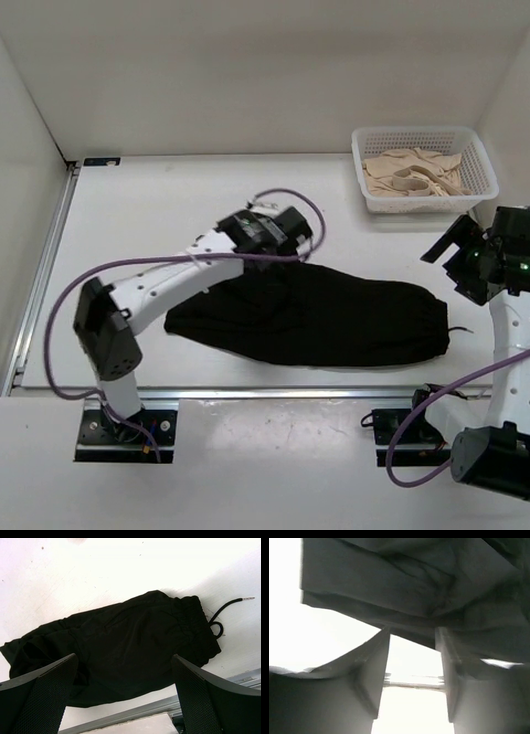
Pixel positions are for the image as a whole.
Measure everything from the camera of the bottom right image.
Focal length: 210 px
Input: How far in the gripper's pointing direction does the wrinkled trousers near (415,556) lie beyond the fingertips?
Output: 13 cm
